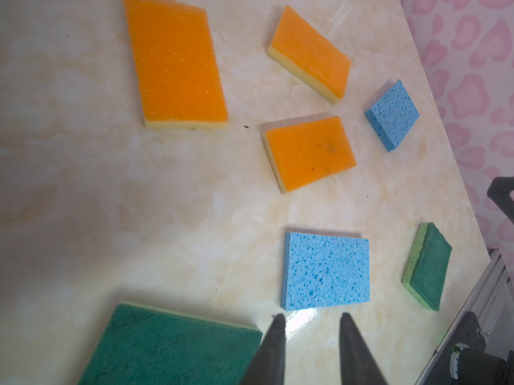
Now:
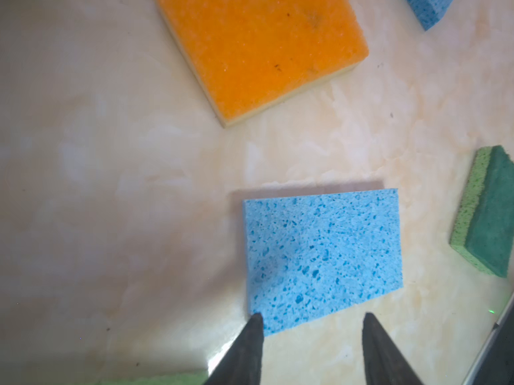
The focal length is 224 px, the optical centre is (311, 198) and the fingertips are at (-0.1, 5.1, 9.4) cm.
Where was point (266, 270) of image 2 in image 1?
[296, 271]
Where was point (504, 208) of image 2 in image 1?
[436, 263]
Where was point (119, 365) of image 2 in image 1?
[218, 311]
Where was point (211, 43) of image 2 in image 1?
[286, 157]
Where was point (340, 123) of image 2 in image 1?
[338, 198]
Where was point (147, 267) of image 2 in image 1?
[238, 260]
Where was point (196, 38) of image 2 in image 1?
[280, 155]
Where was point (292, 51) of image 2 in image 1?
[320, 162]
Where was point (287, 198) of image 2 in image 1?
[310, 234]
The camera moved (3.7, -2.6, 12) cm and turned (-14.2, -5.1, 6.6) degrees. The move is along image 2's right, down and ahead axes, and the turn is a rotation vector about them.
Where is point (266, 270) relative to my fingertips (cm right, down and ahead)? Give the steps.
Match in image 1: (296, 271)
Lens distortion: small
Without the rotation = (296, 271) rotated by (14.2, 5.1, -6.6) degrees = (321, 213)
Disparity in y = 213 - 270 = -57 px
Pixels from centre = 213 - 198 = 15 px
Depth = (focal length * move down - pixels from centre * move ahead) / disparity = (224 * (-2.6) - 15 * 12) / (-57) = (-582.4 - 180) / (-57) = -762.4 / (-57) = 13.4 cm
Right of the camera: about -2.7 cm
Down from the camera: about 4.0 cm
Offset = (right, down, depth) - fingertips = (-2.7, 4.0, 13.4) - (-0.1, 5.1, 9.4) = (-2.6, -1.1, 4.0) cm
If I closed now, would that point be between the fingertips? no
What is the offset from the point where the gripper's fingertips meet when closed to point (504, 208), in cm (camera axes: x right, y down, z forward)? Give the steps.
Match in image 1: (436, 263)
Lens distortion: small
Without the rotation = (436, 263) rotated by (14.2, 5.1, -6.6) degrees = (463, 192)
Disparity in x = 463 - 504 = -41 px
Pixels from centre = 463 - 311 = 152 px
Depth = (focal length * move right - pixels from centre * move ahead) / disparity = (224 * 3.7 - 152 * 12) / (-41) = (828.8 - 1824) / (-41) = -995.2 / (-41) = 24.3 cm
Right of the camera = (x - centre x) * depth / focal length = (504 - 311) * 24.3 / 224 = 20.9 cm
Down from the camera = (y - centre y) * depth / focal length = (208 - 198) * 24.3 / 224 = 1.1 cm
Offset = (right, down, depth) - fingertips = (20.9, 1.1, 24.3) - (-0.1, 5.1, 9.4) = (21.0, -4.0, 14.9) cm
If I closed now, would that point be between the fingertips? no
